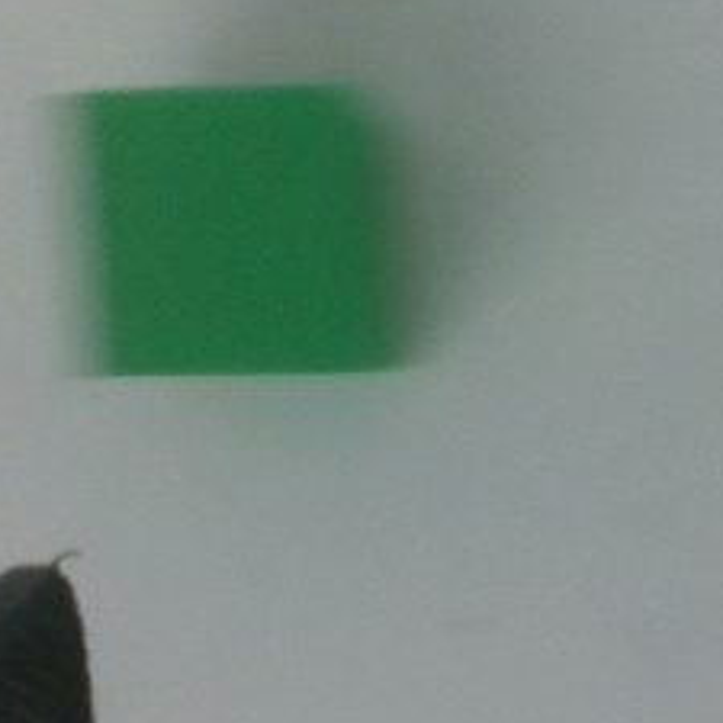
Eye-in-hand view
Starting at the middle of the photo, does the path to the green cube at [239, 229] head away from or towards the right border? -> Away from.
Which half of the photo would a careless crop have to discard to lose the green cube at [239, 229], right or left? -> Left.
